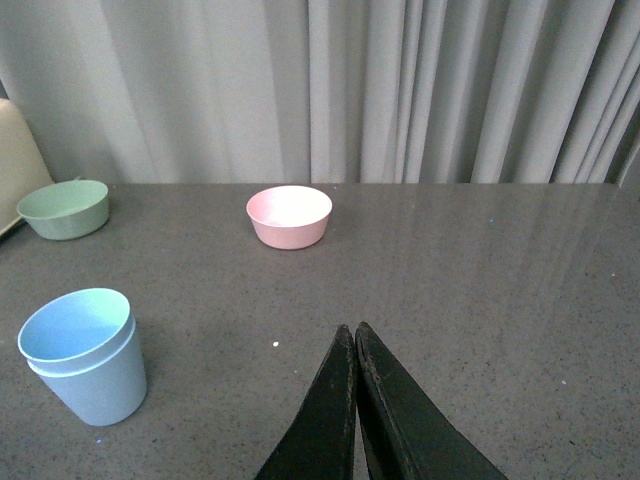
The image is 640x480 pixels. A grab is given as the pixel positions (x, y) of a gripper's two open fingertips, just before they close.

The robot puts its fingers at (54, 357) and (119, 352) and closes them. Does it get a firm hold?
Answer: No

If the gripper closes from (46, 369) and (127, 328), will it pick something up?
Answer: No

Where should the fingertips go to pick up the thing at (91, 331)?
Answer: [[23, 378], [145, 322]]

